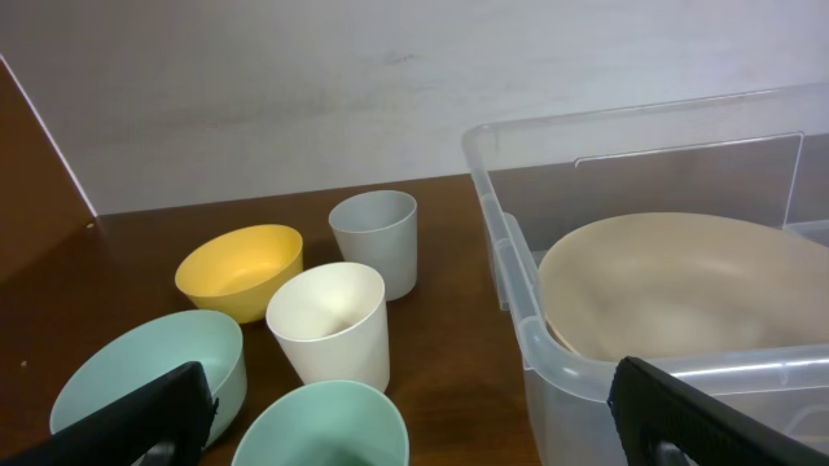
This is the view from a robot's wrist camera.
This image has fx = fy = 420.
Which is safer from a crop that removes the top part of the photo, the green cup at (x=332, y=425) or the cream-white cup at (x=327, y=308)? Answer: The green cup.
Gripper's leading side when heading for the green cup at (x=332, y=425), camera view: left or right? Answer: Left.
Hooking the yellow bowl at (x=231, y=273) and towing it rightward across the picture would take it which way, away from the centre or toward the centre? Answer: Toward the centre.
